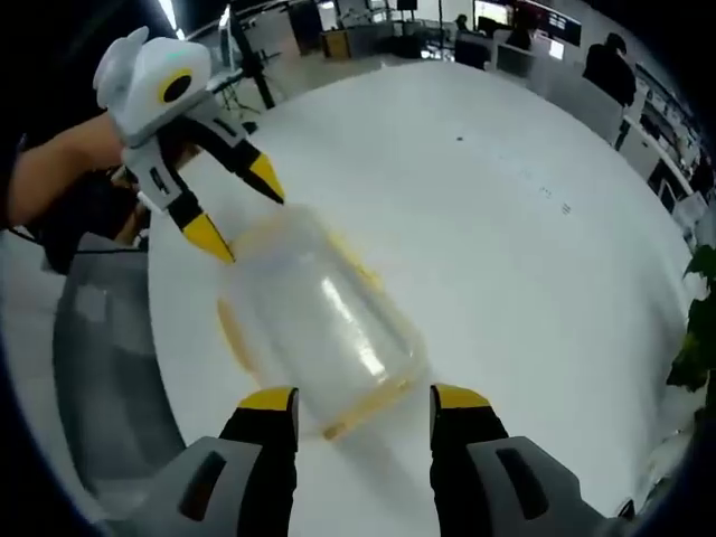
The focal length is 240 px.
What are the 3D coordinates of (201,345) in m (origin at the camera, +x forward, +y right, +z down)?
(0.230, -0.193, 0.084)

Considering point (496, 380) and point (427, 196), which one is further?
point (427, 196)

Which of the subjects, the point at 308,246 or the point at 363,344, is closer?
the point at 363,344

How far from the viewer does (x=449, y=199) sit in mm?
274

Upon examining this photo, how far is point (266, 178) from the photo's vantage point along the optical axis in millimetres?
179

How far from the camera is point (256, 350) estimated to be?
0.722ft

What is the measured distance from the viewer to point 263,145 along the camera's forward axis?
0.404 m

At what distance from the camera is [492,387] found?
0.175 meters

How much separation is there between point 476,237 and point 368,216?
12.9 cm

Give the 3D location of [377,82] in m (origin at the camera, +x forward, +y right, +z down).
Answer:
(0.513, 0.045, -0.556)

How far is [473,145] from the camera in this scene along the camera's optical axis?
32.4 centimetres

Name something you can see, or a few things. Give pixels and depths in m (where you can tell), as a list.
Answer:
- grey chair (101,380)
- container (319,324): 0.225 m

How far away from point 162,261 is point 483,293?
482 millimetres

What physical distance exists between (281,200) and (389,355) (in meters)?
0.168

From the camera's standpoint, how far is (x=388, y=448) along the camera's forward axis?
16.5 cm

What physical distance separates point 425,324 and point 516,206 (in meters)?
0.208

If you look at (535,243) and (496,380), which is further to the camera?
(535,243)

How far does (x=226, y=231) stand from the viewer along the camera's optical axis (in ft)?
0.996
